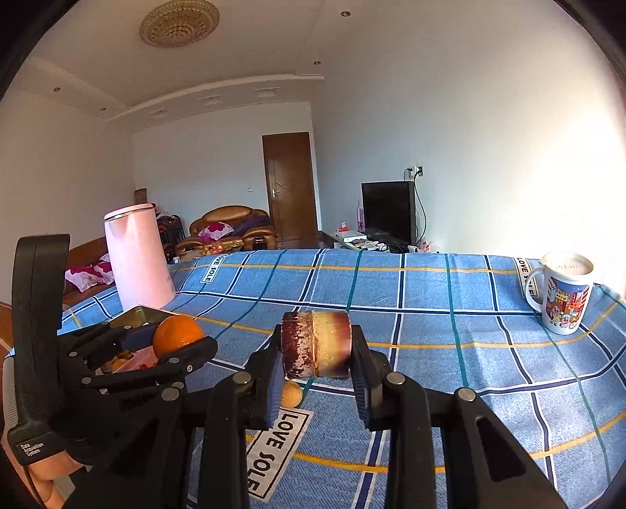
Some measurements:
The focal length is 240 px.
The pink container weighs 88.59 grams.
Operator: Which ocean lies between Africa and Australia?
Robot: The Indian Ocean lies between Africa and Australia.
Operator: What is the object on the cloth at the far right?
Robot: A white mug with a colourful picture
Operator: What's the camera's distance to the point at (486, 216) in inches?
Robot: The camera is separated from the point at (486, 216) by 40.8 inches.
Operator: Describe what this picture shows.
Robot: A black gripper holds a brown-and-cream piece above a blue patterned cloth, with a pink container, an orange round item and a mug nearby, and a living room behind.
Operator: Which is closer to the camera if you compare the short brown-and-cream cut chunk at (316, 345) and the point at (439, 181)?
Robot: Of the short brown-and-cream cut chunk at (316, 345) and the point at (439, 181), the one in front from the camera's view is the short brown-and-cream cut chunk at (316, 345).
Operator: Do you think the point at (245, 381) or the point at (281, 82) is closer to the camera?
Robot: In the comparison between the point at (245, 381) and the point at (281, 82), the closer to the camera is the point at (245, 381).
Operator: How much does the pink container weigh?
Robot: The pink container weighs 88.59 grams.
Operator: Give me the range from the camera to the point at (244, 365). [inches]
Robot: In this image, the depth of the point at (244, 365) is roughly 10.1 inches.
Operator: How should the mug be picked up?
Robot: By its handle, keeping it upright
